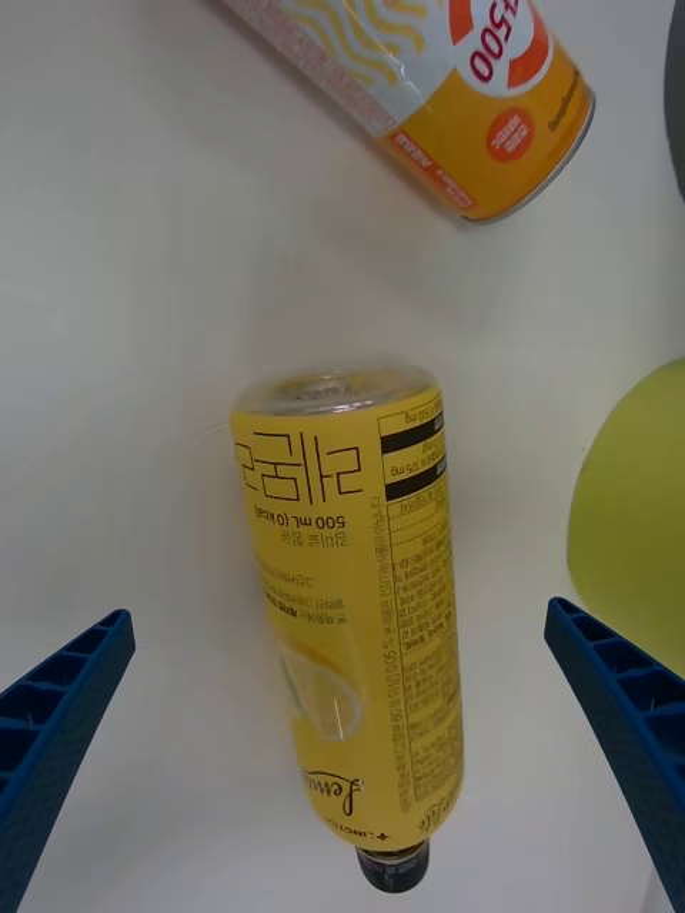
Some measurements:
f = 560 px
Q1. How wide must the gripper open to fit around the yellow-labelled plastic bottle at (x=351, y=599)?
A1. ~0.057 m

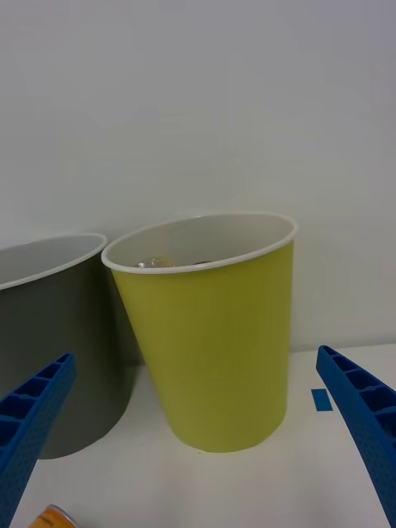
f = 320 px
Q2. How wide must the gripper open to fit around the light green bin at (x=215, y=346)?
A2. ~0.166 m

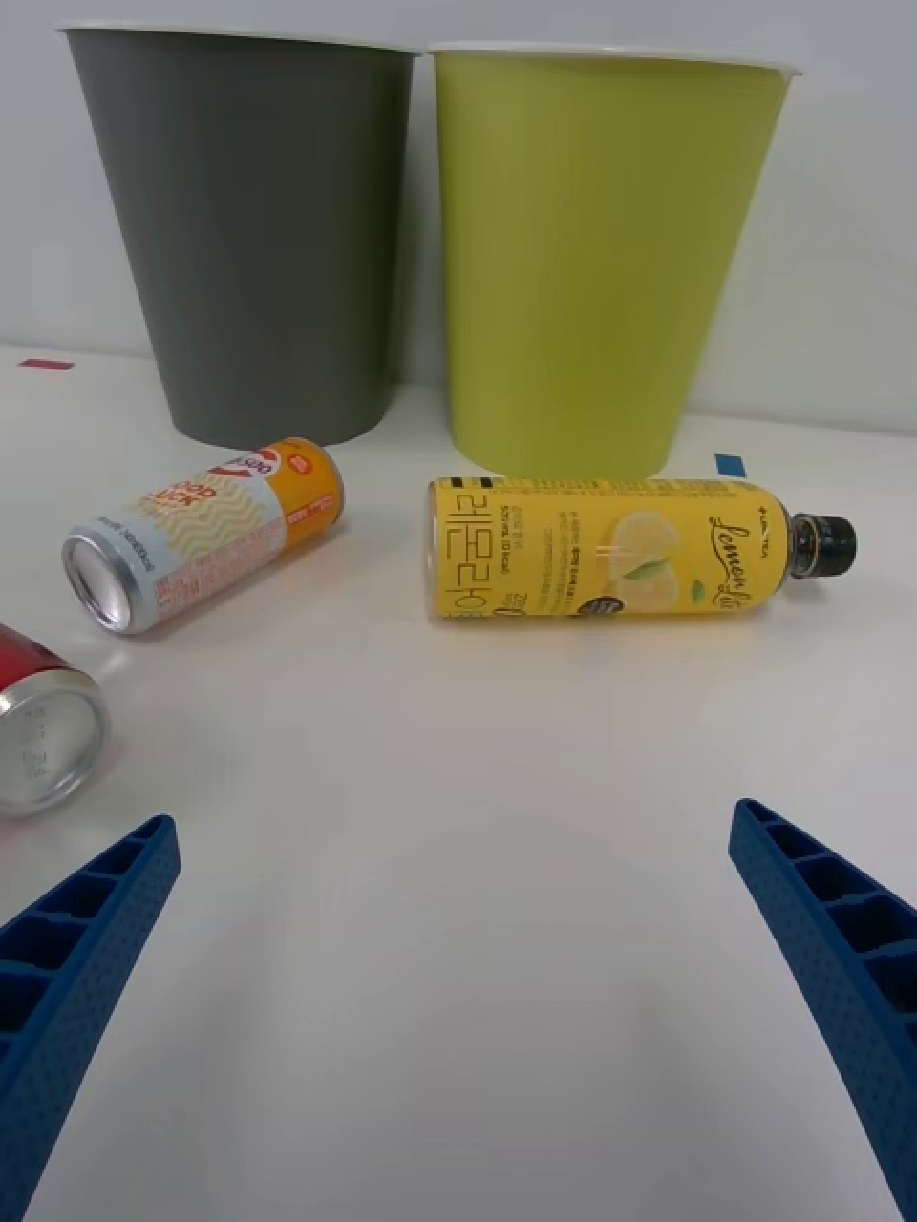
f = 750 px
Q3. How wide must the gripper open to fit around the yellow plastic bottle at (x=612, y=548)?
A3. ~0.062 m

